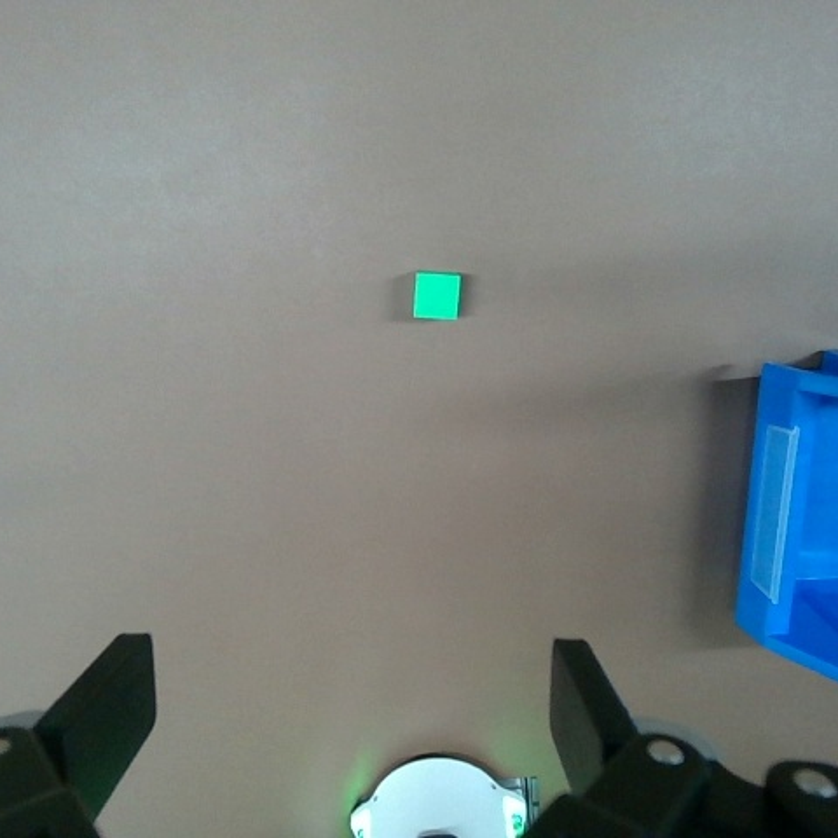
Prompt: Does the green cube at <435, 288> appear on the left or right relative to the tool tip?
Response: right

Prompt: In the direction the gripper is pointing, how far off is the green cube at <435, 288> (cm)?
Response: 41

Prompt: Which direction, up or down in its own view, must the hand go to point right at the green cube at <435, 288>?
Response: up

